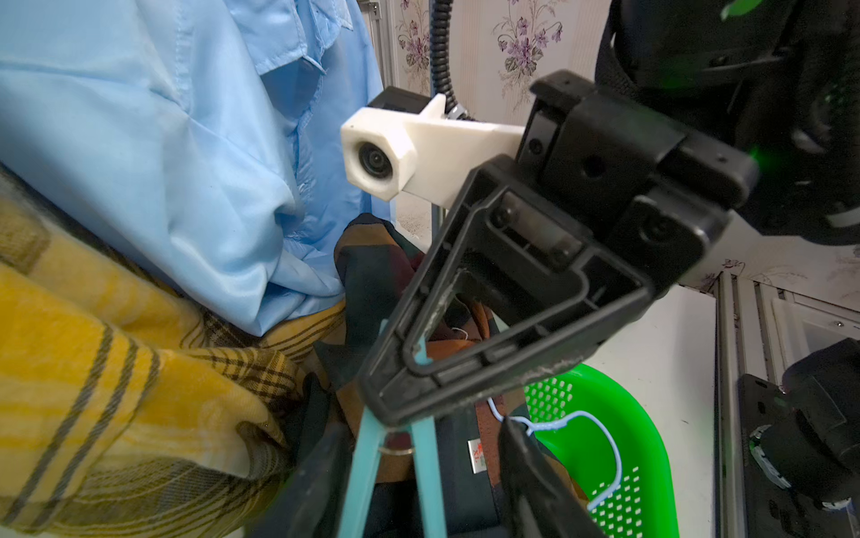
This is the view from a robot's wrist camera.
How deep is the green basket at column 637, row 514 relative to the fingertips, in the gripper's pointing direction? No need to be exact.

Estimated 6 cm.

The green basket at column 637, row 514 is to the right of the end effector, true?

Yes.

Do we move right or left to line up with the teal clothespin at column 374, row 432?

Left, no doubt.

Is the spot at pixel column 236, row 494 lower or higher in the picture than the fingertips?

The spot at pixel column 236, row 494 is lower in the picture.

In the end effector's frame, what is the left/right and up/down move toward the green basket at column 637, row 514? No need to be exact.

You'd move 16 cm right and 17 cm down.

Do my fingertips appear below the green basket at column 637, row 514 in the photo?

No.

